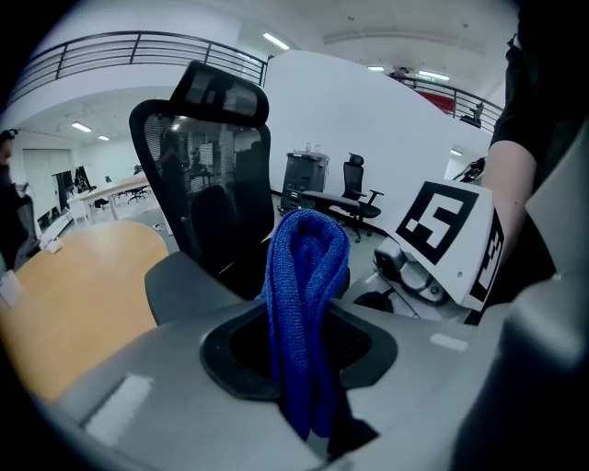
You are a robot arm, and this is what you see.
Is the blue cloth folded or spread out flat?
Folded
Is the spot at pixel (398, 122) nearer the camera than the spot at pixel (335, 159), or is it the reverse? Reply in plain English.
Should be the spot at pixel (398, 122).
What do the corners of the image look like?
The corners are dark, as in a view through a wide fisheye lens.
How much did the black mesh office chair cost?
Can't tell from the photo
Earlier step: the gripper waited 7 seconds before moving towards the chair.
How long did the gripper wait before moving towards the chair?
It waited 7 seconds.
Which is nearer in depth, the spot at pixel (391, 204) or the folded blue cloth located at (306, 303)? Reply in plain English.
Should be the folded blue cloth located at (306, 303).
